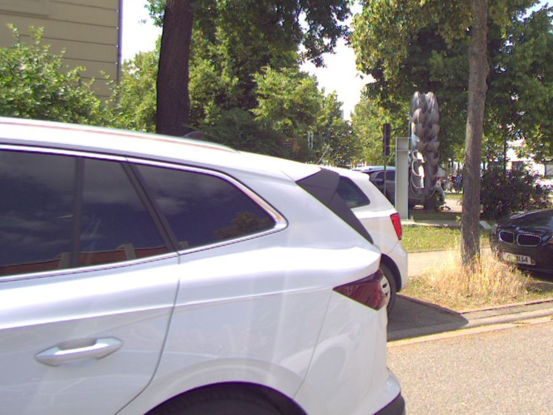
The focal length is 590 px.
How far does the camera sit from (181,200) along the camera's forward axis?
2.17 m

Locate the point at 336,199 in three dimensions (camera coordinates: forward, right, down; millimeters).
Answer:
(2381, 245, -33)

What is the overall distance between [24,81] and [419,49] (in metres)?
12.3

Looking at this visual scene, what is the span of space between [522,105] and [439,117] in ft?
7.24

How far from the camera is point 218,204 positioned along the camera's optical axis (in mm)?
2155

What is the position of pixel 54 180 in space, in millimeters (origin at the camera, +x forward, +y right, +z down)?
(1899, -685, -85)

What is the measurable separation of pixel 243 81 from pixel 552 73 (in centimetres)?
2189

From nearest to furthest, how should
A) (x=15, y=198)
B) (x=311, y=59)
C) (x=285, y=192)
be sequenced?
(x=15, y=198) → (x=285, y=192) → (x=311, y=59)

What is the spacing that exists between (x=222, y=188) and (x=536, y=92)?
1414 cm

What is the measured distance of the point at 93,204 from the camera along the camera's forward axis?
2.01 meters

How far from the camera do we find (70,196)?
193 centimetres

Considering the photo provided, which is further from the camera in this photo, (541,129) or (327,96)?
(327,96)

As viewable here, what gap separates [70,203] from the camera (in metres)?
1.89

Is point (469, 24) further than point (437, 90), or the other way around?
point (437, 90)

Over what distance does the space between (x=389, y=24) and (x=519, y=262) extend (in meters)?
3.75

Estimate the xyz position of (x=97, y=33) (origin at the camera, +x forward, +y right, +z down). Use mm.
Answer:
(13588, -4060, -3814)

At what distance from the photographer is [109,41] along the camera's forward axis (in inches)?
540

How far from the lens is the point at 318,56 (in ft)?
71.6

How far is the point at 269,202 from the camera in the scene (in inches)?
89.5

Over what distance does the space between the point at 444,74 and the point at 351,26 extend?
11954 mm

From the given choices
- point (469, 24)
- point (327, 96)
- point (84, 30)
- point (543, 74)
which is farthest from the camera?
point (327, 96)

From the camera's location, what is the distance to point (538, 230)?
7.44 meters

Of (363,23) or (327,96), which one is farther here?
(327,96)
